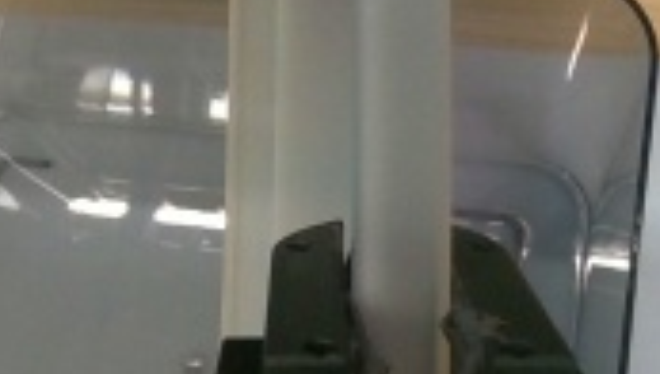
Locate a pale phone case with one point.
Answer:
(352, 62)

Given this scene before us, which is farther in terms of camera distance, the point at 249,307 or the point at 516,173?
the point at 516,173

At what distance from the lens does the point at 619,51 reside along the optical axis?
18.2 centimetres

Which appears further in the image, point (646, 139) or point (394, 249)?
point (646, 139)

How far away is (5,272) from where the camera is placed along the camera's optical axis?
28.1 cm

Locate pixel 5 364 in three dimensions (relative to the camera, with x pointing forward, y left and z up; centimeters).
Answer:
(26.8, 10.8, -5.9)

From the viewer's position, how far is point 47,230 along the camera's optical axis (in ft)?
0.931

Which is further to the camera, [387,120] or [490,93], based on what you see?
[490,93]

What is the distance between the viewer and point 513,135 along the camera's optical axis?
266mm

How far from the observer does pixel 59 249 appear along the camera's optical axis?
0.920 ft

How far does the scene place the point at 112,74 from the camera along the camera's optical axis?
0.991ft

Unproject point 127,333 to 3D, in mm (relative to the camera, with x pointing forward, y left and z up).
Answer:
(265, 66, -48)

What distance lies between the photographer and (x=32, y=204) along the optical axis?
28.9cm

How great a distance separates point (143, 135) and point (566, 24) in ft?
0.511

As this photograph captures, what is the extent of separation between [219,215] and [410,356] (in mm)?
195

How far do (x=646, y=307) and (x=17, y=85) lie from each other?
9.09 inches

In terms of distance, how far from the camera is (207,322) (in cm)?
26.1

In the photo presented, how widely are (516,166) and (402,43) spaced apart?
0.604 feet
